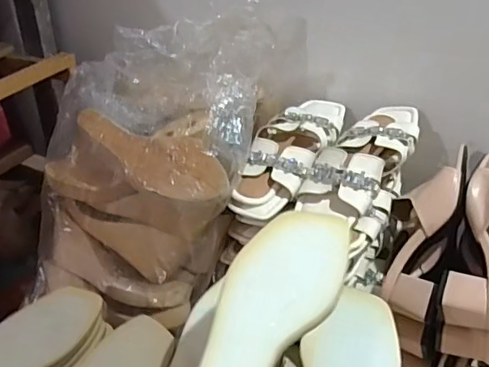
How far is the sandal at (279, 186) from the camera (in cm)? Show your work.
Opposite edges: (322, 100), (236, 219)
True size ≈ 20.7 cm
Size in the image = √((322 - 236)² + (219 - 100)²) = 147 px
Focal length ≈ 490 px
Depth = focal length · true size / size in the image = 490 · 20.7 / 147 = 69.0 cm
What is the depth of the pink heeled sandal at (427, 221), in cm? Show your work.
Opposite edges: (463, 145), (387, 300)
True size ≈ 22.3 cm
Size in the image = √((463 - 387)² + (300 - 145)²) = 173 px
Depth = focal length · true size / size in the image = 490 · 22.3 / 173 = 63.2 cm
